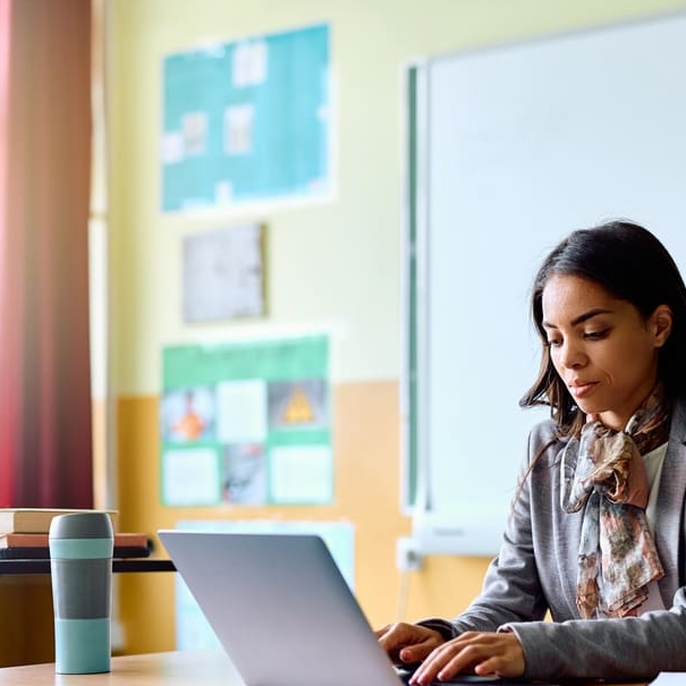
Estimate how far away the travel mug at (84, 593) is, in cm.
153.5
